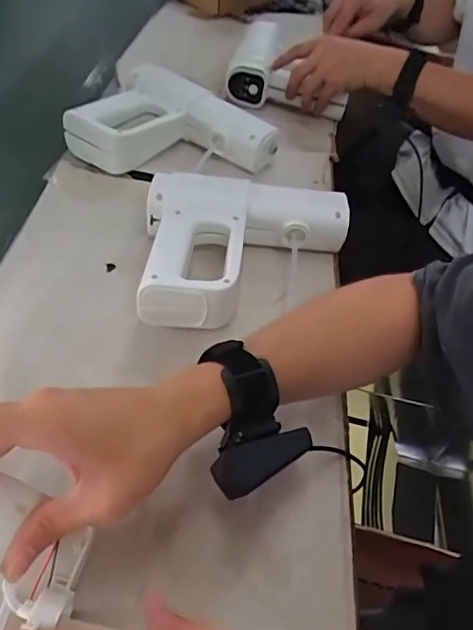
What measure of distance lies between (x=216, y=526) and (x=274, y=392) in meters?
0.104

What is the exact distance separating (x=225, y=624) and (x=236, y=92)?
66.3 cm

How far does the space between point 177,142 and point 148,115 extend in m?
0.050

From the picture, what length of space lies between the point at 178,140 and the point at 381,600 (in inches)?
29.66

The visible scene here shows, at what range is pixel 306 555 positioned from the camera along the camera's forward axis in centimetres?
34.4

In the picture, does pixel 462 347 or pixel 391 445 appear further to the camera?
pixel 391 445

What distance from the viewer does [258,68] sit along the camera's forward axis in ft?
2.254

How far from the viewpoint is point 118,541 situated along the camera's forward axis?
334mm

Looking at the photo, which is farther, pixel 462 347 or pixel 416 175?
pixel 416 175

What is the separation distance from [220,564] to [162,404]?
123mm

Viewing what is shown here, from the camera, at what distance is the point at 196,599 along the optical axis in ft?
1.063

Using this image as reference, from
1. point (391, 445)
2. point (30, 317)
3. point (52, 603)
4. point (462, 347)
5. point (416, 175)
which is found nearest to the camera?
point (52, 603)

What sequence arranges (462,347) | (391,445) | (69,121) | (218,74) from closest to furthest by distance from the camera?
(462,347) < (69,121) < (218,74) < (391,445)

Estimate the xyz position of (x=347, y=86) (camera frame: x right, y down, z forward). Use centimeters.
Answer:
(15.7, -32.2, 70.8)

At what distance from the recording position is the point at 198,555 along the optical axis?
1.111ft

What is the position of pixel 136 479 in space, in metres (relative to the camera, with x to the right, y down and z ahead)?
(-0.057, 0.093, 0.284)

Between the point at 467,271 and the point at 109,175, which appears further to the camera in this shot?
the point at 109,175

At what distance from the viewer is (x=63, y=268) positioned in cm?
51.8

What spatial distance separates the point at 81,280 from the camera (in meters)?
0.505

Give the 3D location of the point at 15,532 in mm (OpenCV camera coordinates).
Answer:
(-119, 117, 270)

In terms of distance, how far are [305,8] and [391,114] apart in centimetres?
37.2

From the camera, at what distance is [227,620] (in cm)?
31.7

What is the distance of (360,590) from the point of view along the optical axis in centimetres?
79.7
